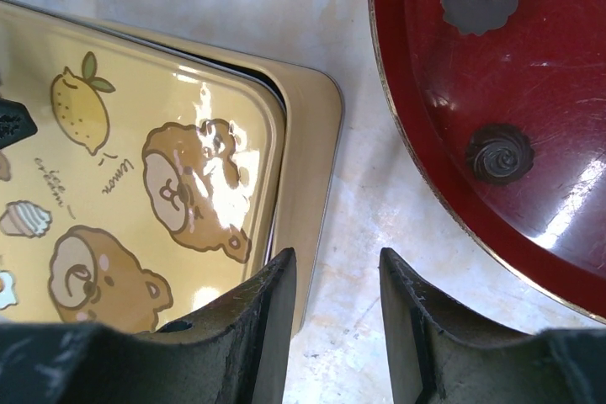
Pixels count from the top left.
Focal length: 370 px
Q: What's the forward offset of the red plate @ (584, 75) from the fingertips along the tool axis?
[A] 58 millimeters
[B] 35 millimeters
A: A
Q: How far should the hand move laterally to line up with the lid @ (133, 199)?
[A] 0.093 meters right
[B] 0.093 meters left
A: B
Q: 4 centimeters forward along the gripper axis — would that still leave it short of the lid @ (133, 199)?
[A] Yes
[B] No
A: B
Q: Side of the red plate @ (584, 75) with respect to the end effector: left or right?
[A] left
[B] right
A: B
